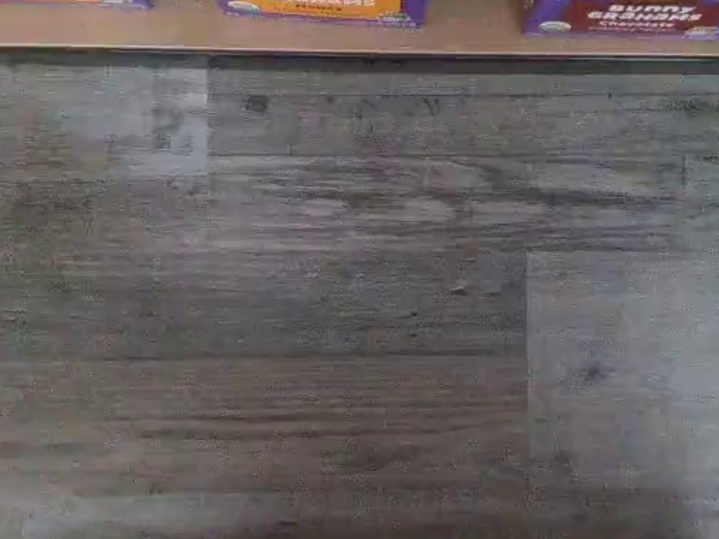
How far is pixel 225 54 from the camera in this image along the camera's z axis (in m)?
0.609

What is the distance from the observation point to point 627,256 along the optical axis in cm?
66.0

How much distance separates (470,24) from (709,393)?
13.27 inches

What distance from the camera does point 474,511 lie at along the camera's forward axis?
0.657 metres

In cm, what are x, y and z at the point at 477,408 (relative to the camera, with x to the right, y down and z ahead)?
(9.2, 10.8, 65.9)

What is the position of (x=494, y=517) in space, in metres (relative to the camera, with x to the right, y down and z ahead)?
(0.105, 0.191, 0.657)

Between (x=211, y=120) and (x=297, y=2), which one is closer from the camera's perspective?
(x=297, y=2)

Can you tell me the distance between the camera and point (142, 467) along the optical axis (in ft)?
2.171

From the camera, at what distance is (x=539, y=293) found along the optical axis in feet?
2.166

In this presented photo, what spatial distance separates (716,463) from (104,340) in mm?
483

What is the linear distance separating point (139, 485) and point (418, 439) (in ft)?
0.706

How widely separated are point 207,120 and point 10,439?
0.284 meters

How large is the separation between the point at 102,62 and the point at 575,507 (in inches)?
19.70

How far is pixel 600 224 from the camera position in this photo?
661 mm

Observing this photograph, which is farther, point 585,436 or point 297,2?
point 585,436

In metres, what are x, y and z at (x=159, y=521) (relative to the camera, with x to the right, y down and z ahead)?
(-0.152, 0.192, 0.661)

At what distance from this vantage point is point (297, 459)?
66.0 centimetres

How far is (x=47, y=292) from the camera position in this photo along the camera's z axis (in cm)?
66.6

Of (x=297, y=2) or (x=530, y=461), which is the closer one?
(x=297, y=2)

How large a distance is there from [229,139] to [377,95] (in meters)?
0.119

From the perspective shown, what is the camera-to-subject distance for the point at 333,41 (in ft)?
1.970
